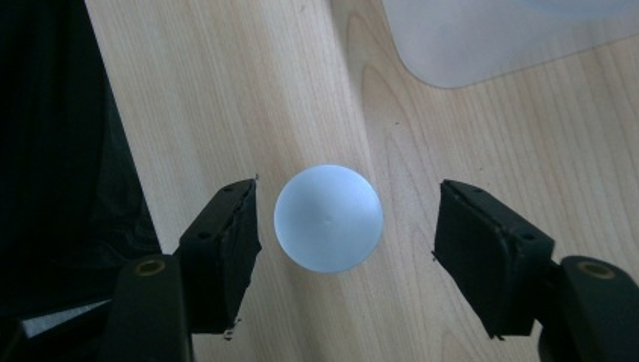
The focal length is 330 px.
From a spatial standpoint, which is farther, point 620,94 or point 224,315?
point 620,94

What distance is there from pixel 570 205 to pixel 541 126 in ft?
0.14

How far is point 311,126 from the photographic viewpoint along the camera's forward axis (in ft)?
0.57

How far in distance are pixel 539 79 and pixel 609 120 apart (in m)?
0.04

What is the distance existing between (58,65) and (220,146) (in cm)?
16.2

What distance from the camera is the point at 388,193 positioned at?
0.17 meters

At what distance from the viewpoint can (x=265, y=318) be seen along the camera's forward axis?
175 millimetres

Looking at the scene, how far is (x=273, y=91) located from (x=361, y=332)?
136 mm

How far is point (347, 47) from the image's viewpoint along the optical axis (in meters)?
0.17

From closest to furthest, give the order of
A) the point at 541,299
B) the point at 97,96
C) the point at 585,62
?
1. the point at 541,299
2. the point at 585,62
3. the point at 97,96

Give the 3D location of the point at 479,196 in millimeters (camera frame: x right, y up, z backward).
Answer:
(43, -4, -88)

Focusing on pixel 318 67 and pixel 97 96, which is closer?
pixel 318 67

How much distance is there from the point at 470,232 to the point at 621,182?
150 mm

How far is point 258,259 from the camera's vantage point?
0.17 meters

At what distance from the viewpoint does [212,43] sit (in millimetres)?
173

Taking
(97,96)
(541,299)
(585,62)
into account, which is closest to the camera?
(541,299)

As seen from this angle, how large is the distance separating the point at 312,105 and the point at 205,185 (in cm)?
7.1

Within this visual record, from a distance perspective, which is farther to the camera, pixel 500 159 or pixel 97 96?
pixel 97 96

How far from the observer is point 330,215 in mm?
119

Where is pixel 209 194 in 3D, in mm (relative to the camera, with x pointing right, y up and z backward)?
(-58, -7, -175)

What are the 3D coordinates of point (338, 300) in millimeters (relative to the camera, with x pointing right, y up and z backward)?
(10, -64, -175)

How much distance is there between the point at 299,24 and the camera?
0.17 m

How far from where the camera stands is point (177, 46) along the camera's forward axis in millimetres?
173
